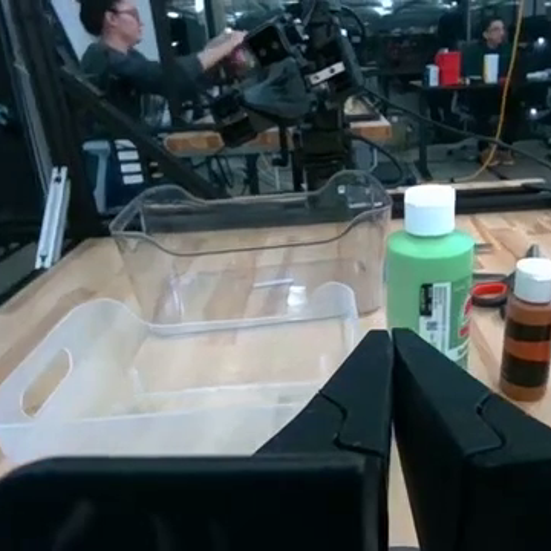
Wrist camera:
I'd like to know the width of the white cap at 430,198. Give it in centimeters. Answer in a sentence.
The estimated width of the white cap at 430,198 is 2.6 cm.
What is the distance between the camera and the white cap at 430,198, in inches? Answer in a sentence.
The camera sees the white cap at 430,198 at a depth of 10.3 in.
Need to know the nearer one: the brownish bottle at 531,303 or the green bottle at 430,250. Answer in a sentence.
Checking the brownish bottle at 531,303 against the green bottle at 430,250, the one with less depth is the green bottle.
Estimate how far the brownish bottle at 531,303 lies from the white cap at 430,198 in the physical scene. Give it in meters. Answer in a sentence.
Measured in 3D, the distance from the white cap at 430,198 to the brownish bottle at 531,303 is 0.117 m.
